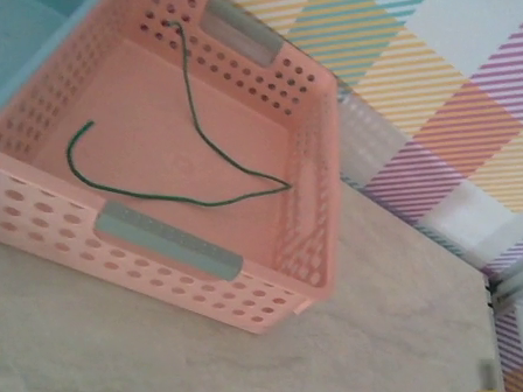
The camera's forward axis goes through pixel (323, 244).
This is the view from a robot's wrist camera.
**Question:** in camera coordinates (x right, y down, z forward), what is the position of the grey strip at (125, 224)? use cm.
**Answer:** [-10.2, -1.0, 23.5]

